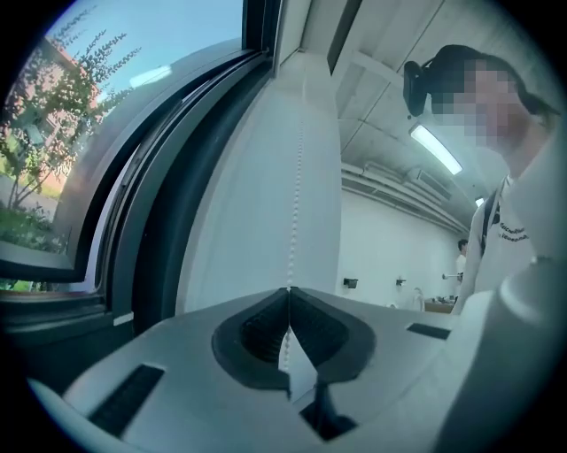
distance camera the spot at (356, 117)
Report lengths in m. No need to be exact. 1.1
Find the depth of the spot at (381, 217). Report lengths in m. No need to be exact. 2.0
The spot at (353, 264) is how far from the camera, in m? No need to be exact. 1.7
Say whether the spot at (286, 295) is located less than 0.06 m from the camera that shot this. No
